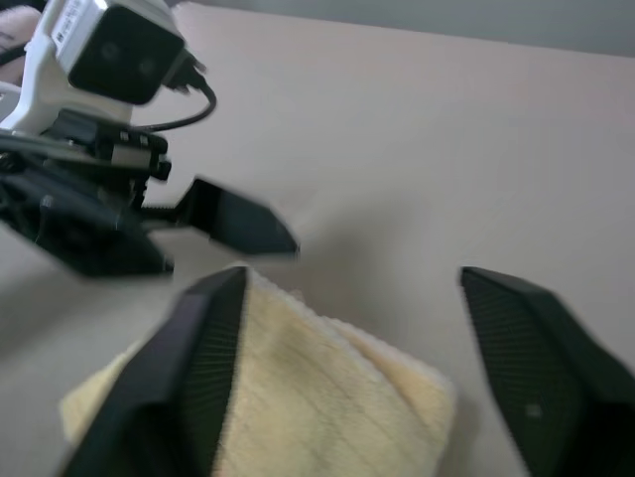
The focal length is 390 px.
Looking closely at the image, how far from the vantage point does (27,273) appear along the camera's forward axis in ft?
1.000

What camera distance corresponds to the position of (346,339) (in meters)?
0.211

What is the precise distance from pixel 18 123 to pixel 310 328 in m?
0.165

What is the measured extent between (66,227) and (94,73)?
0.066 metres

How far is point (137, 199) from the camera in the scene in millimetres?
196

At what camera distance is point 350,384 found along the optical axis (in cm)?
19.4

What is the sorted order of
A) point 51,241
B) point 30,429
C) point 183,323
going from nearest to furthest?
point 183,323, point 51,241, point 30,429

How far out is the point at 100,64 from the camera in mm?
161

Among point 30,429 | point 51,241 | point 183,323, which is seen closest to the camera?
point 183,323

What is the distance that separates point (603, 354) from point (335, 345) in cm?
14.7

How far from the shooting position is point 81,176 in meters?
0.165

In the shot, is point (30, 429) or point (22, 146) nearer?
point (22, 146)

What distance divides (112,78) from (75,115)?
24 mm

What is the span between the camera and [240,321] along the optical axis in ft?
0.316

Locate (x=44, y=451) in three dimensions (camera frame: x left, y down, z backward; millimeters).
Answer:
(148, 117, -214)

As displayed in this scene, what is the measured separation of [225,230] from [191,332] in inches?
5.85

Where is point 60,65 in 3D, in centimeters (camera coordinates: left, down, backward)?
(10.7, -7.4, -16.5)

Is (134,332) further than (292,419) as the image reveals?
Yes

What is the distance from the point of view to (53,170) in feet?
0.518

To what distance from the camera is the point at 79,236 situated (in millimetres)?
149

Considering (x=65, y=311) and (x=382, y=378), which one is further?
(x=65, y=311)

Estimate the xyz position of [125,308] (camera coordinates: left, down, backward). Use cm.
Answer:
(13.1, 4.9, -27.5)

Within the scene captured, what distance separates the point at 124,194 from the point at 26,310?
0.547 feet
